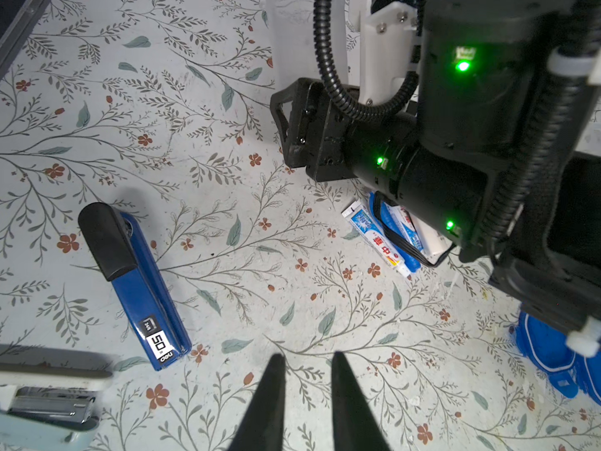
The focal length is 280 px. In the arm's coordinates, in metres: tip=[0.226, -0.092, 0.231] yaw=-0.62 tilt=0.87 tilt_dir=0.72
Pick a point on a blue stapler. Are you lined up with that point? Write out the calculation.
Blue stapler: pixel (111, 231)
Where the gripper would land if lowered straight down: (249, 336)
Offset right in the image ≈ -0.126 m
Offset up in the image ≈ 0.081 m
Image right, in the arm's axes = (cos(yaw), sin(yaw)) = (cos(-0.62), sin(-0.62)) = (0.814, -0.581)
Image up, in the arm's axes = (-sin(yaw), cos(yaw)) = (0.581, 0.814)
Move = offset right × image right + offset up × image up = -0.126 × (0.814, -0.581) + 0.081 × (0.581, 0.814) = (-0.056, 0.139) m
Target = tip + move = (0.226, -0.092) + (-0.056, 0.139) = (0.170, 0.047) m
Length of the move = √((-0.056)² + 0.139²) = 0.150 m
Lined up (within 0.02 m)? 0.150 ≥ 0.02, so no
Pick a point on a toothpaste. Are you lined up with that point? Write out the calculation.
Toothpaste: pixel (357, 216)
Where the gripper would land if lowered straight down: (249, 336)
Offset right in the image ≈ 0.126 m
Offset up in the image ≈ 0.130 m
Image right, in the arm's axes = (cos(yaw), sin(yaw)) = (cos(-0.62), sin(-0.62)) = (0.814, -0.581)
Image up, in the arm's axes = (-sin(yaw), cos(yaw)) = (0.581, 0.814)
Move = offset right × image right + offset up × image up = 0.126 × (0.814, -0.581) + 0.130 × (0.581, 0.814) = (0.178, 0.033) m
Target = tip + move = (0.226, -0.092) + (0.178, 0.033) = (0.404, -0.059) m
Length of the move = √(0.178² + 0.033²) = 0.181 m
Lined up (within 0.02 m)? 0.181 ≥ 0.02, so no
